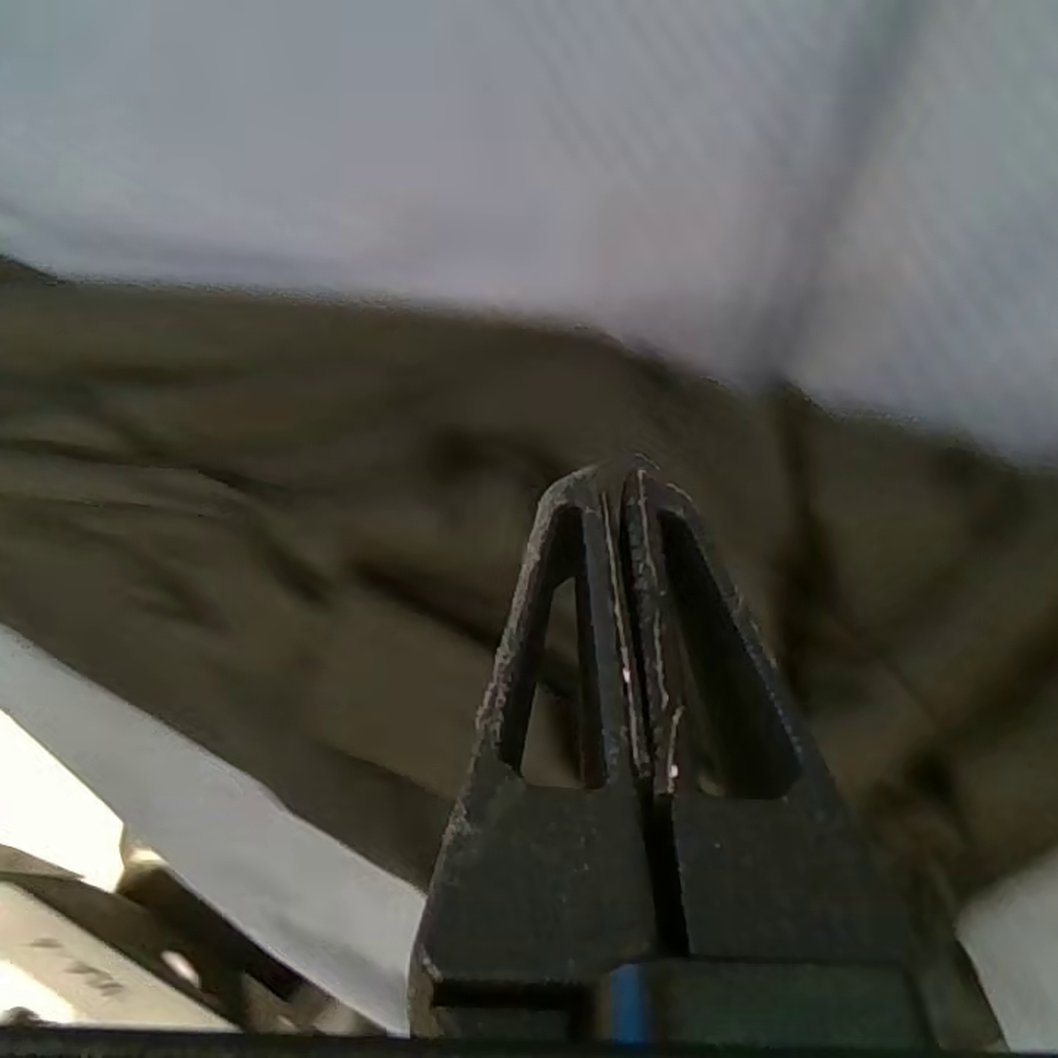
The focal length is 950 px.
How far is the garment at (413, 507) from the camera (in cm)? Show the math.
Physical size ≈ 20.4 cm
Endpoints: (357, 848), (446, 316)
Size in the image = √((446 − 357)² + (848 − 316)²) = 539 px
Depth = focal length × physical size / size in the image = 950 × 20.4 / 539 = 36.0 cm
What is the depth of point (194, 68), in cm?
38.1
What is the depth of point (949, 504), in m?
0.246
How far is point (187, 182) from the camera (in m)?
0.387
